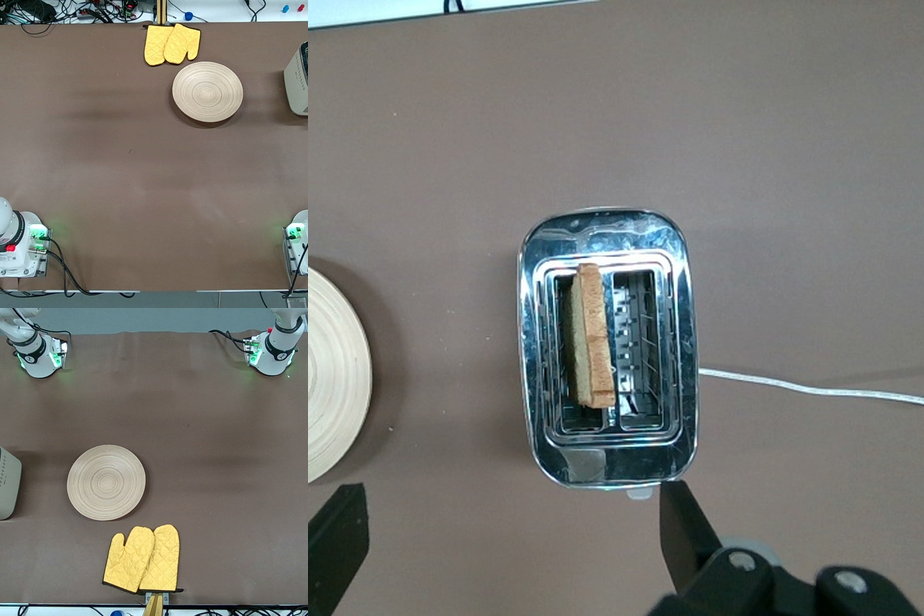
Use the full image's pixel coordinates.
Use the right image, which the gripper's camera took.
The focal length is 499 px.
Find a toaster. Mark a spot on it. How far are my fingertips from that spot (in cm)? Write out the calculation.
Where the fingertips would meet: pixel (513, 490), depth ≈ 16.4 cm
Toaster: pixel (610, 238), depth ≈ 42.9 cm
Forward = object depth − fingertip depth = 42.9 − 16.4 = 26.5 cm
Right of the fingertips ≈ 6.5 cm
Down from the fingertips ≈ -12.2 cm
Total distance = √(forward² + right² + down²) = √(26.5² + 6.5² + (-12.2)²) = 29.9 cm
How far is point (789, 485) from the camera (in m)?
0.600
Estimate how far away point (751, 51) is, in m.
0.592
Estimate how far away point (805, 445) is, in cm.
59.7
